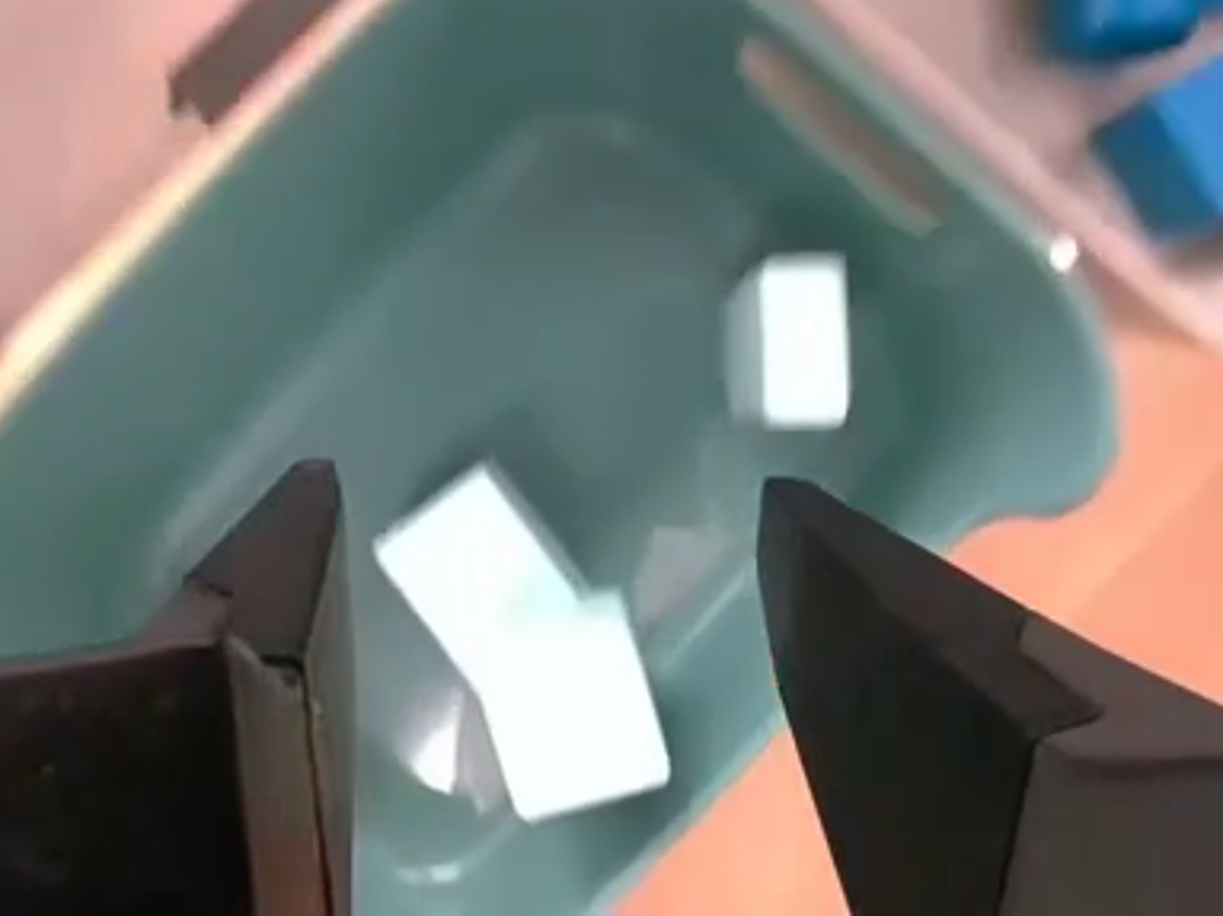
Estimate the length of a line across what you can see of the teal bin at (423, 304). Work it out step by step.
Real size ≈ 14.6 cm
Edges: (192, 204), (755, 751)
Size in pixels = √((755 - 192)² + (751 - 204)²) = 785 px
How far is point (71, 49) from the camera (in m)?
1.169
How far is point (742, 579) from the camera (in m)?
0.245
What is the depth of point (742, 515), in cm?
24.7
